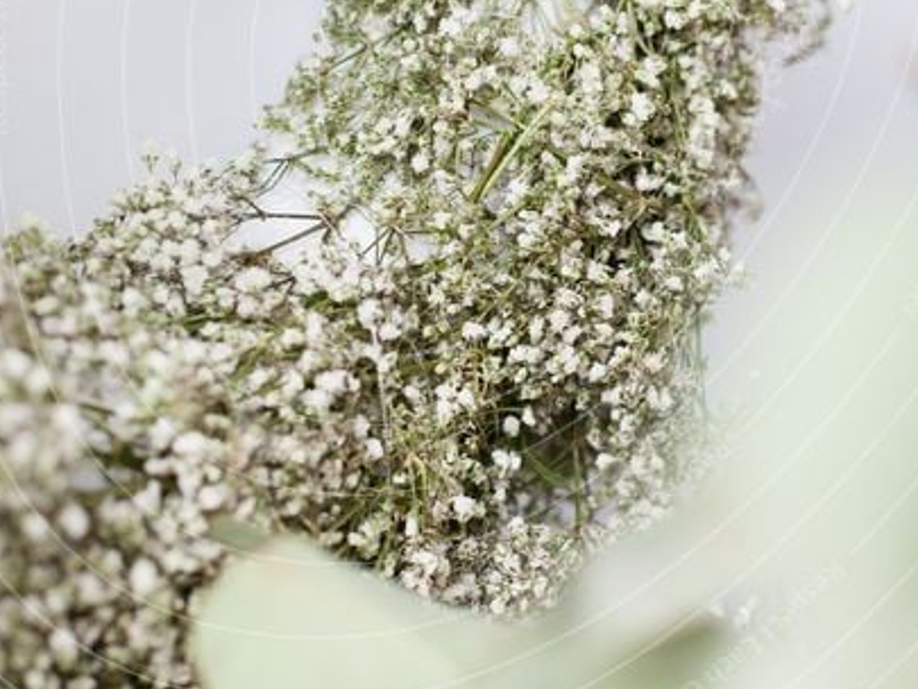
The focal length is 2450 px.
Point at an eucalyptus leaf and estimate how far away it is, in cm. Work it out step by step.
Pixel: (332, 649)
Opposite edges: (193, 628), (479, 669)
Span in the image = √((479 - 193)² + (669 - 628)²) = 289 px
Physical span ≈ 5.5 cm
Distance from the camera = focal length × physical span / span in the image = 2450 × 5.5 / 289 = 46.6 cm
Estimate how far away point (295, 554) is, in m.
0.458
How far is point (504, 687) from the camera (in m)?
0.487
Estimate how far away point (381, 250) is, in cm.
47.4
